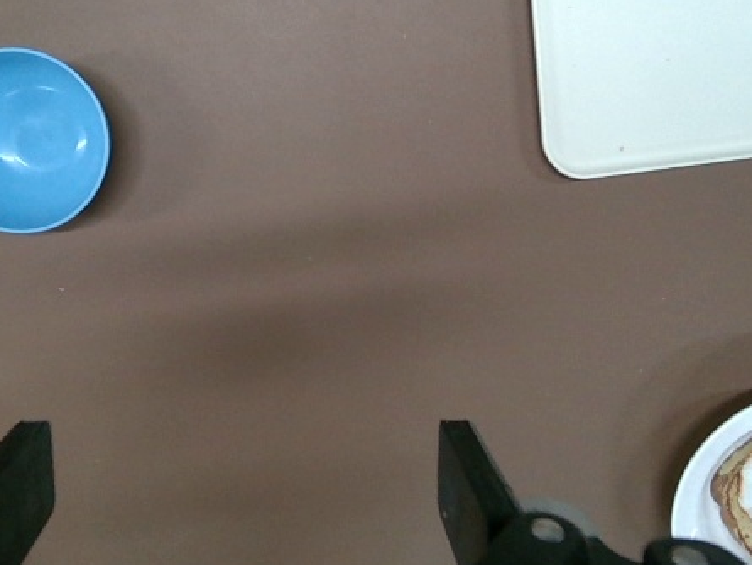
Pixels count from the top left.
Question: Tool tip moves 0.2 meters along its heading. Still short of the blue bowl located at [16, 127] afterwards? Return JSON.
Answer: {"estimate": true}

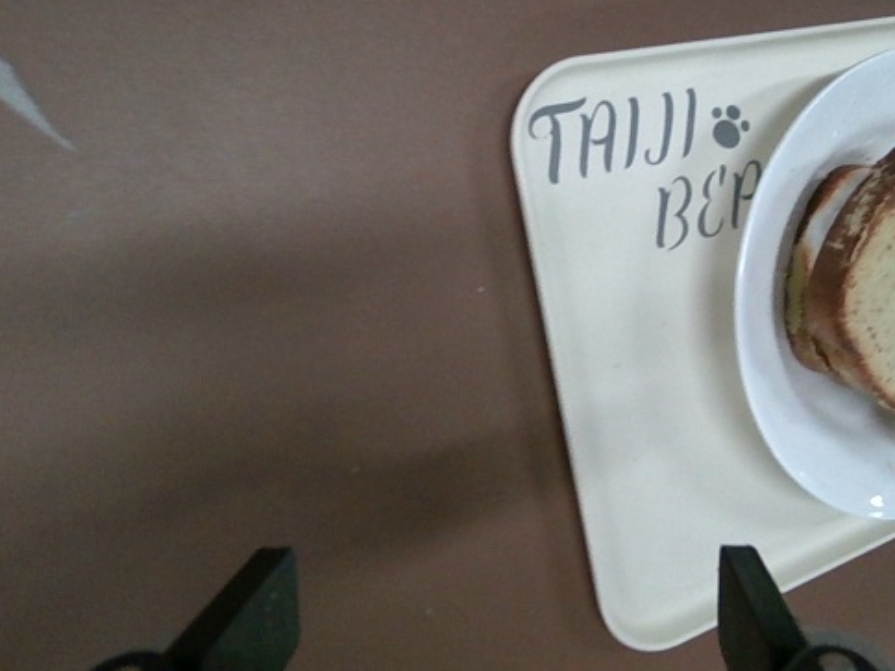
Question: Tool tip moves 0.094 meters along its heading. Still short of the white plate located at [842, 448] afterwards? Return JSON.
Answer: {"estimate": true}

